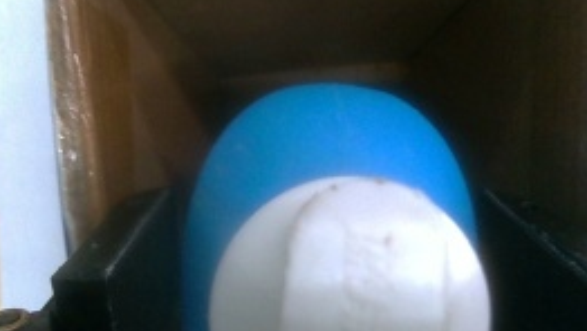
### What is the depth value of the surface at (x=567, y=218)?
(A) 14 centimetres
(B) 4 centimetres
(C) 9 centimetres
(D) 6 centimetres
C

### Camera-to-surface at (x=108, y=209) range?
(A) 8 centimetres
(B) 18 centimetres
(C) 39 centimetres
A

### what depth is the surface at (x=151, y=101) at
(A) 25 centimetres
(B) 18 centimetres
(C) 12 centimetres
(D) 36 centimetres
C

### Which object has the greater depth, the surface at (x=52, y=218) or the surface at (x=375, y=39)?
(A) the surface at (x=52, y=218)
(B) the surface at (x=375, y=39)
A

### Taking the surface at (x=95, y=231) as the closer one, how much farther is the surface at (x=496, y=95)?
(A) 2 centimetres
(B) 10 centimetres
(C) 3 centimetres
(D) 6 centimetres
D

